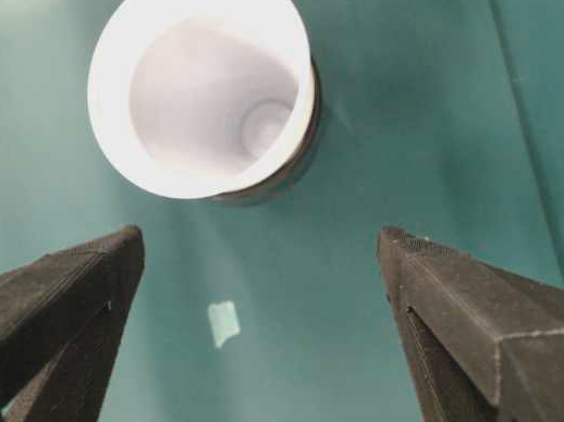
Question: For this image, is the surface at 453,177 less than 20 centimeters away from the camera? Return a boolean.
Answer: false

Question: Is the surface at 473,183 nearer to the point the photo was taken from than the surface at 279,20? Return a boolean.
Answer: false

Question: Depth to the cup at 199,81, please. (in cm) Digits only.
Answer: 27.8

